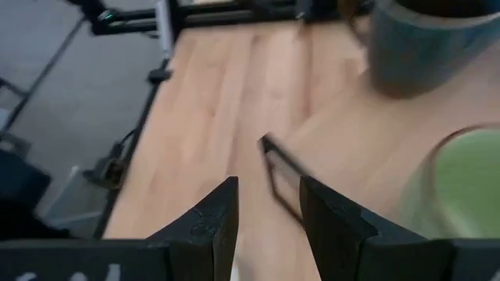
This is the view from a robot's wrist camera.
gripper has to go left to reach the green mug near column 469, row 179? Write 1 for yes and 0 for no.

0

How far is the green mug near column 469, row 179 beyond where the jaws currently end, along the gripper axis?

approximately 2 in

